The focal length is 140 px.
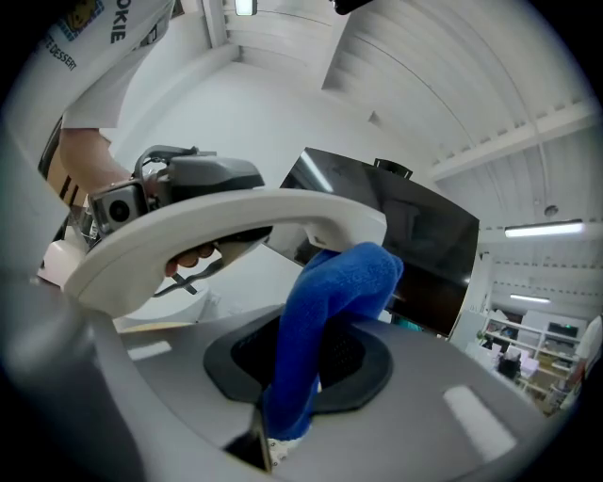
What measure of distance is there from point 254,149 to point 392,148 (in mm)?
1564

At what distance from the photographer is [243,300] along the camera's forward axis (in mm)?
1005

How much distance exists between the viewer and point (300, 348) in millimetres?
77

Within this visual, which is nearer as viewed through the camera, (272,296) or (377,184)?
(377,184)

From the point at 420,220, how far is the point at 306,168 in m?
0.71

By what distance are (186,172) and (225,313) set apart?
1245 mm

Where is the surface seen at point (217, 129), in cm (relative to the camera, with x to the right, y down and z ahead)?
(-87.2, -110.1, 112.4)

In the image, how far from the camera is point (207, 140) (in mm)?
1105

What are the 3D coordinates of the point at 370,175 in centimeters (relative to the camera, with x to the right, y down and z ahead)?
(39.0, -34.5, 72.4)

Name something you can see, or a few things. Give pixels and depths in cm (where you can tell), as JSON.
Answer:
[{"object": "handset", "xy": [218, 230]}, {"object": "cloth", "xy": [303, 315], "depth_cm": 7.6}]

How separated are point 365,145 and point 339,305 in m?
1.76

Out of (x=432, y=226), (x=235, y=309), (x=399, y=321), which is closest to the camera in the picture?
(x=432, y=226)

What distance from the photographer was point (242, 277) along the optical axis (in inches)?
40.10

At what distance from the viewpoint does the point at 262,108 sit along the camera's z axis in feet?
3.94

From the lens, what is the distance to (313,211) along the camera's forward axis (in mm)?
64

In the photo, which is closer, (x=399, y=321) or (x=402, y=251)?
(x=402, y=251)

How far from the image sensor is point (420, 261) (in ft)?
1.86

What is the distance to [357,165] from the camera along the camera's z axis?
2.480 ft
